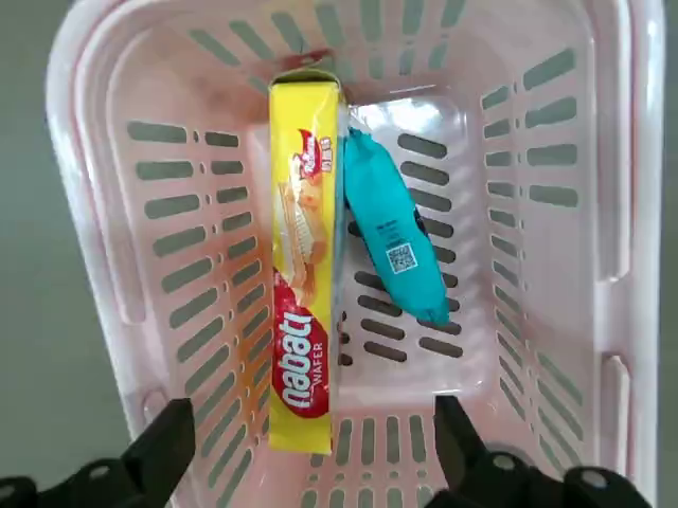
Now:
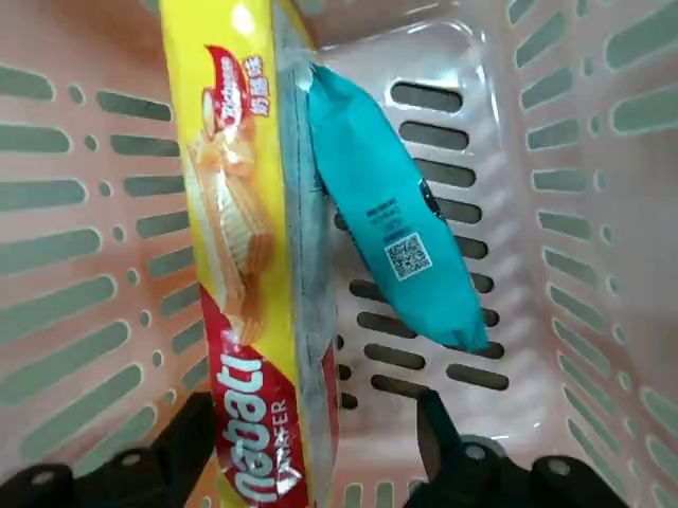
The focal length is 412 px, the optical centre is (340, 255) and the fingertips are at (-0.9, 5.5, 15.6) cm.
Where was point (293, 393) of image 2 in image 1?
[327, 340]
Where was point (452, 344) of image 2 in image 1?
[426, 319]
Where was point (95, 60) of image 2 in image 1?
[206, 112]
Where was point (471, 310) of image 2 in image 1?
[441, 298]
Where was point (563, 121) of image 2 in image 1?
[506, 182]
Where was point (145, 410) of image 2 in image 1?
[224, 346]
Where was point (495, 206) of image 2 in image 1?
[463, 227]
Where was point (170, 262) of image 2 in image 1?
[238, 249]
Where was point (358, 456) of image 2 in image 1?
[351, 399]
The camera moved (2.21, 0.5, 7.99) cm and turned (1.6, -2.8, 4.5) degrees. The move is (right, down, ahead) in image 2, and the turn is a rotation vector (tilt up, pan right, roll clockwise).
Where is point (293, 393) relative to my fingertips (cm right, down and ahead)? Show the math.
Same point in image 1: (327, 340)
Lens distortion: small
With the camera's turn undone = (327, 340) rotated by (-1.6, 2.8, -4.5) degrees = (354, 352)
Disparity in x = 354 - 293 = 61 px
Pixels from centre = 354 - 340 = 14 px
Depth = (focal length * move right - pixels from centre * move ahead) / disparity = (412 * 2.21 - 14 * 7.99) / 61 = (910.52 - 111.86) / 61 = 798.66 / 61 = 13.1 cm
Right of the camera = (x - centre x) * depth / focal length = (293 - 340) * 13.1 / 412 = -1.5 cm
Down from the camera = (y - centre y) * depth / focal length = (393 - 255) * 13.1 / 412 = 4.4 cm
From the fingertips = (right, down, depth) - fingertips = (-1.5, 4.4, 13.1) - (-0.9, 5.5, 15.6) = (-0.6, -1.1, -2.5) cm
Between the fingers? maybe
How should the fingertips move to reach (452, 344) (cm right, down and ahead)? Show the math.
Same point in image 1: (426, 319)
Lens distortion: small
With the camera's turn undone = (426, 319) rotated by (-1.6, 2.8, -4.5) degrees = (453, 324)
Disparity in y = 324 - 344 = -20 px
Pixels from centre = 324 - 255 = 69 px
Depth = (focal length * move down - pixels from centre * move ahead) / disparity = (412 * 0.5 - 69 * 7.99) / (-20) = (206 - 551.31) / (-20) = -345.31 / (-20) = 17.3 cm
Right of the camera = (x - centre x) * depth / focal length = (452 - 340) * 17.3 / 412 = 4.7 cm
Down from the camera = (y - centre y) * depth / focal length = (344 - 255) * 17.3 / 412 = 3.7 cm
From the fingertips = (right, down, depth) - fingertips = (4.7, 3.7, 17.3) - (-0.9, 5.5, 15.6) = (5.6, -1.8, 1.7) cm
Between the fingers? no
